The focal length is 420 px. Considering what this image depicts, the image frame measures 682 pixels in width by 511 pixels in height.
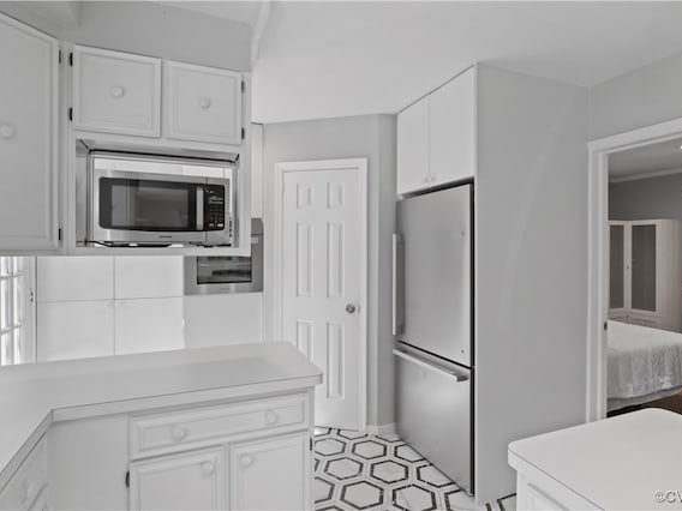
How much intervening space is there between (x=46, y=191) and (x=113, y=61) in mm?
596

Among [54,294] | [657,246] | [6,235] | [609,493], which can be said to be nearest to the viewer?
[609,493]

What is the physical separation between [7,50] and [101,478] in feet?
4.98

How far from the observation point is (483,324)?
2304mm

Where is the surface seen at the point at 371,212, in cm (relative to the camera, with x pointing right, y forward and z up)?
(23, 317, 32)

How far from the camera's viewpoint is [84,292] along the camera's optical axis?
3.20 m

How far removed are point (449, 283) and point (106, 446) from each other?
1.85 m

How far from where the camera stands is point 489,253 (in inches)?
91.7

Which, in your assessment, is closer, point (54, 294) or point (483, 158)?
point (483, 158)

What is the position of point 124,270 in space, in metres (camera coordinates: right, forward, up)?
(-1.69, 3.29, -0.12)

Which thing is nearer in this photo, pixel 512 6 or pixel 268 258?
pixel 512 6

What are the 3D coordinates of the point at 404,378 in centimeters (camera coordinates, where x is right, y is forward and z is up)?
(46, 304, -89)

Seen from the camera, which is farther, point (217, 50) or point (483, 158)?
point (483, 158)

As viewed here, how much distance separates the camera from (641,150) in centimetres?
396

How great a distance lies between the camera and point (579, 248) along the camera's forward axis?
2.56 metres

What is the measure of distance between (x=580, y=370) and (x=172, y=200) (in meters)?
2.51

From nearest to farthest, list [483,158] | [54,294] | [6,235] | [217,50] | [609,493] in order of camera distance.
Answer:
1. [609,493]
2. [6,235]
3. [217,50]
4. [483,158]
5. [54,294]

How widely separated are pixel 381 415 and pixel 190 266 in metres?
1.83

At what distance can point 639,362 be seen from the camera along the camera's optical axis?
129 inches

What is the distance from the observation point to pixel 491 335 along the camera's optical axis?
2.32 metres

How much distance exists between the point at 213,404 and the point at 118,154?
3.67 feet

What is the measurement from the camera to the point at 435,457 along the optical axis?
2647mm

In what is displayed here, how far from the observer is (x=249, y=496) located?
161cm
